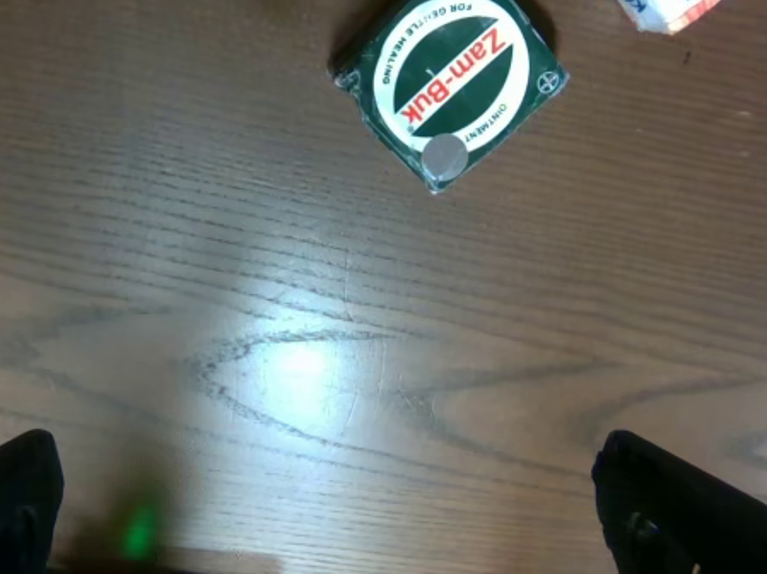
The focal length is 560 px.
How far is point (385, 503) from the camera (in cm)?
32.2
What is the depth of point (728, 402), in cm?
29.6
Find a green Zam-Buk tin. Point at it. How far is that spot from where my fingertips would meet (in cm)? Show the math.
Where the fingertips would meet: pixel (318, 464), depth: about 9.5 cm
Green Zam-Buk tin: pixel (450, 77), depth: about 19.7 cm
Ahead = object depth - fingertip depth = 19.7 - 9.5 = 10.2 cm
Right of the fingertips: about 4.6 cm
Down from the fingertips: about -10.1 cm
Distance = sqrt(ahead^2 + right^2 + down^2) = sqrt(10.2^2 + 4.6^2 + (-10.1)^2) = 15.1 cm
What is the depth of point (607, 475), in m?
0.091
